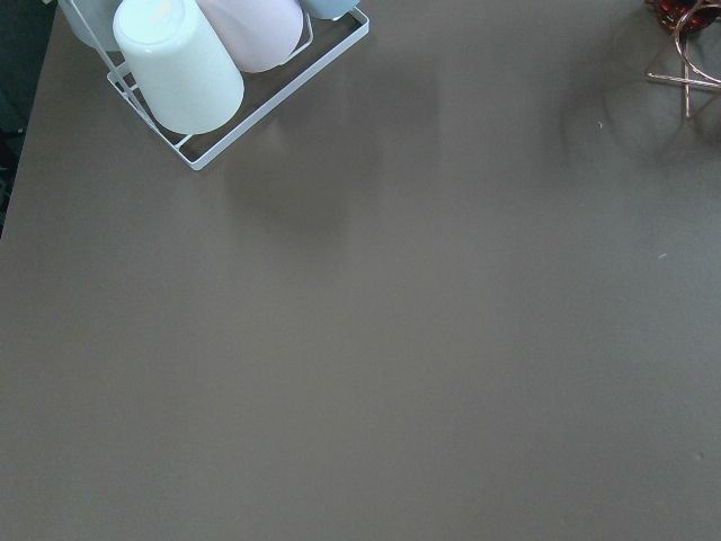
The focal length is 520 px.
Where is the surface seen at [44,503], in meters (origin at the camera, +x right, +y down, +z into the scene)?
(-0.250, 0.182, 0.412)

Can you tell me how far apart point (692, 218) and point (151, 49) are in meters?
0.469

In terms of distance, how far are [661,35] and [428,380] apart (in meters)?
0.428

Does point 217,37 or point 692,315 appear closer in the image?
point 217,37

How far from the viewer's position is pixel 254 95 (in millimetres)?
513

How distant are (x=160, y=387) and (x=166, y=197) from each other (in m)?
0.172

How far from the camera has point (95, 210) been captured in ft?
1.583

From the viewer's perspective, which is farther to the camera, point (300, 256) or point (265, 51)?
point (300, 256)

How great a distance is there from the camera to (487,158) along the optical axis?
49.5 cm

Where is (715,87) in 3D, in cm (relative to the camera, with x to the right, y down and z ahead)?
(35.1, -18.4, 51.6)

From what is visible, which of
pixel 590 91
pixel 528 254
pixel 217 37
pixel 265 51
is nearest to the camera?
pixel 217 37

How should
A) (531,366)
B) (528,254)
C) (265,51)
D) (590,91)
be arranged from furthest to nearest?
1. (590,91)
2. (528,254)
3. (531,366)
4. (265,51)

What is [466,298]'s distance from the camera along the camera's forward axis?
45.7cm

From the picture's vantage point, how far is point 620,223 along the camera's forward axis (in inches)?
18.75

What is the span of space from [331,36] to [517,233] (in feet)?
0.897

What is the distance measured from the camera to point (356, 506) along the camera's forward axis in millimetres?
411

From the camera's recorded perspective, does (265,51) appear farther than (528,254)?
No

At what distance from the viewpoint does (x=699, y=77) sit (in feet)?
1.703

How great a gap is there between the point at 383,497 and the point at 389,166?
289 millimetres

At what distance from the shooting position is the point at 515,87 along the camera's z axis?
51.7 cm

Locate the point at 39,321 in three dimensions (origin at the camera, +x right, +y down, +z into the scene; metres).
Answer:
(-0.278, 0.042, 0.453)

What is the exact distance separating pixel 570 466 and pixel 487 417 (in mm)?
74

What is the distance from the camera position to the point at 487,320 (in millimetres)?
452
